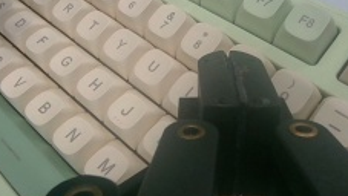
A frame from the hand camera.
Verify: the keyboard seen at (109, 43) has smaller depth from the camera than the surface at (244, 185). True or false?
False.
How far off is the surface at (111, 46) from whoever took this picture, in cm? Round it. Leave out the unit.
14
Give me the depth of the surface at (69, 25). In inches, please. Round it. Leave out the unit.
6
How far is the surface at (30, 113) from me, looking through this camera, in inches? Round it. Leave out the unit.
5
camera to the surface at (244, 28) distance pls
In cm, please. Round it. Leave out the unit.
13
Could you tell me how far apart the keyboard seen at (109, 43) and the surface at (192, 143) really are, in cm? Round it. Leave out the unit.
8
